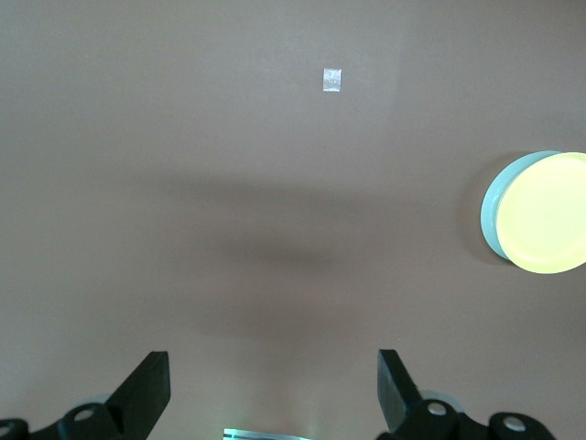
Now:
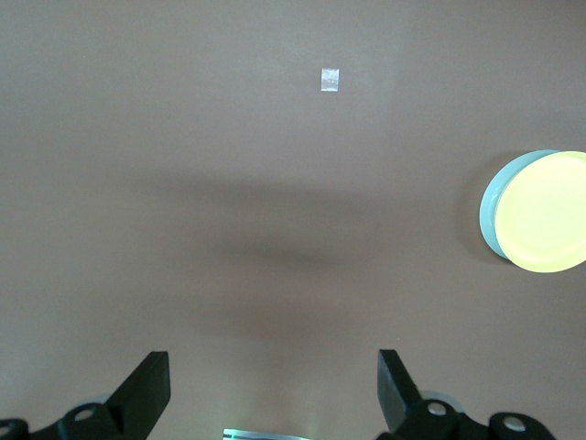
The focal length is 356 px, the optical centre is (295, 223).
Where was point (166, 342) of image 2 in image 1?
[166, 342]
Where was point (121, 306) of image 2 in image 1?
[121, 306]
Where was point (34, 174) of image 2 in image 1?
[35, 173]
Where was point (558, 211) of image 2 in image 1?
[559, 212]
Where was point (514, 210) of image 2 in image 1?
[515, 211]
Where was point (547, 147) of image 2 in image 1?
[548, 148]
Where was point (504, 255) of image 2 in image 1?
[505, 256]
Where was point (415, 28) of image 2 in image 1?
[417, 29]
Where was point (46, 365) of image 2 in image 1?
[46, 364]
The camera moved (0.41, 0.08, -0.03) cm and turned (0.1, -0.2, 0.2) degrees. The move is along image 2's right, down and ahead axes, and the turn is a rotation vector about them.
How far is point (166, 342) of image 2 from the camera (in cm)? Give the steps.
Match in image 1: (166, 342)
Lens distortion: small
Corrected for the turn = (166, 342) rotated by (-0.1, 0.2, -0.2) degrees = (168, 343)
Disparity in x = 168 - 166 = 2 px, too small to triangulate
Estimated depth ≈ 61.6 cm
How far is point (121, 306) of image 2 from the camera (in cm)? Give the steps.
Match in image 1: (121, 306)
Lens distortion: small
Corrected for the turn = (121, 306) rotated by (-0.1, 0.2, -0.2) degrees = (123, 307)
Disparity in x = 123 - 121 = 2 px, too small to triangulate
Estimated depth ≈ 59.5 cm
